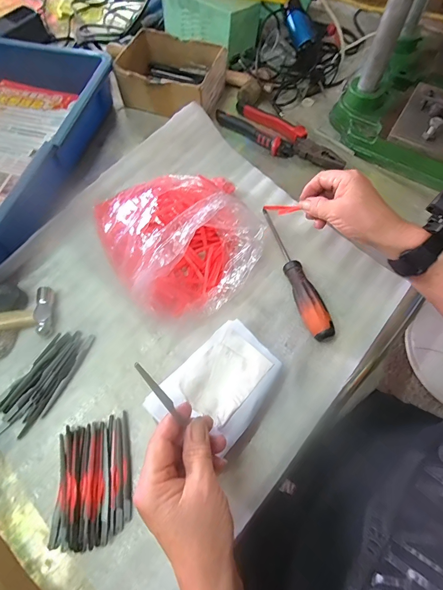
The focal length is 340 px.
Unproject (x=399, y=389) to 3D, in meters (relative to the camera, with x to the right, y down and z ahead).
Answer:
(0.515, 0.274, 0.971)

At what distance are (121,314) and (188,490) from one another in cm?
24.2

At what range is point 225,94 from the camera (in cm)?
62.9

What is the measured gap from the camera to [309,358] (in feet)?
1.30

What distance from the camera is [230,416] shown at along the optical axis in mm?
329

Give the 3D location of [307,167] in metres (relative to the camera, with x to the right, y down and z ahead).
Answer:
(0.137, -0.203, 0.536)

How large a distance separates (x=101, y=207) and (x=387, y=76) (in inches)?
23.07

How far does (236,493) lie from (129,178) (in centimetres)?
46.2

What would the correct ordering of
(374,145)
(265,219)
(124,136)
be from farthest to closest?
(124,136) → (374,145) → (265,219)

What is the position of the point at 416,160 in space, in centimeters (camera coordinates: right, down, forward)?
(30.1, -20.8, 52.0)

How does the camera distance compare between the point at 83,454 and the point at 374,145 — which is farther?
the point at 374,145

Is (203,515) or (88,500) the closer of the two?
(203,515)

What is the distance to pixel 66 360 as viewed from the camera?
393mm

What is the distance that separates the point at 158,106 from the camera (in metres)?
0.58

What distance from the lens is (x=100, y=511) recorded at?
325 mm

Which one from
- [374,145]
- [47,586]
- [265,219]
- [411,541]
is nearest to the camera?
[411,541]

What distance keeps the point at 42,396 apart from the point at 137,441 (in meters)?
0.12

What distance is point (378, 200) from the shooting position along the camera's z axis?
1.137 ft

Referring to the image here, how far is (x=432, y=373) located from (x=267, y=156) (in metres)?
0.76

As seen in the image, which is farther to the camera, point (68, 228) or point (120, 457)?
point (68, 228)

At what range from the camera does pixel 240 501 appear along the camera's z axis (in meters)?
0.33

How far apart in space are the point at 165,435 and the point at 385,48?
596 mm

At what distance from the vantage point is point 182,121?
0.53 m
